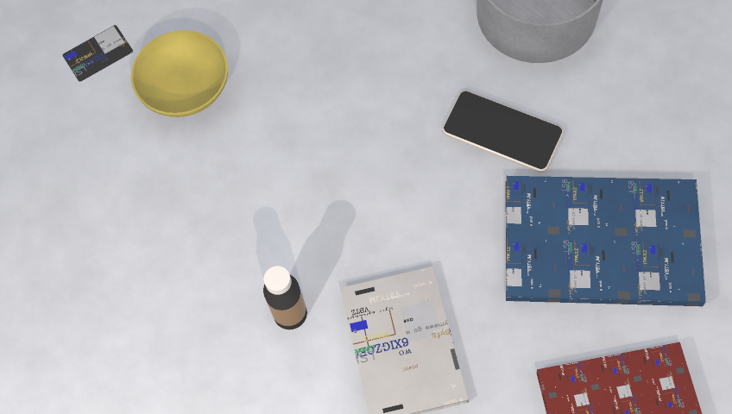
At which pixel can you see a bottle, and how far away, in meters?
(284, 298), 1.282 meters

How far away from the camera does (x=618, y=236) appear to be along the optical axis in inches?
54.25

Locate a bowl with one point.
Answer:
[179, 73]

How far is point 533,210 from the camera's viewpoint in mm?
1399

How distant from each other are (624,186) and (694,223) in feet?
0.316

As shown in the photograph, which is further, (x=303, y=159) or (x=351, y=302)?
(x=303, y=159)

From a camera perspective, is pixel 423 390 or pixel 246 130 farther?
pixel 246 130

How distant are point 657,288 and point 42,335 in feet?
2.487

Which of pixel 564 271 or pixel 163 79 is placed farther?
pixel 163 79

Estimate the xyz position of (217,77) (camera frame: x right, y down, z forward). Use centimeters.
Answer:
(-20.1, -17.6, 151.1)

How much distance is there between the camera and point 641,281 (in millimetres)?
1353

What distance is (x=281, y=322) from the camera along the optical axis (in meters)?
1.347

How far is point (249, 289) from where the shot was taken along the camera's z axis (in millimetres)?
1396

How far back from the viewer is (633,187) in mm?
1404

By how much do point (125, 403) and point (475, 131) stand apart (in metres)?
0.559

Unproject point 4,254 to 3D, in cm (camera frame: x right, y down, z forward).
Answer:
(-46.5, 6.2, 143.5)

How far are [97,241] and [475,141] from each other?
1.659ft

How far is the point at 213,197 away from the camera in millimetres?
1450

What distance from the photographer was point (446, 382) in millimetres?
1319
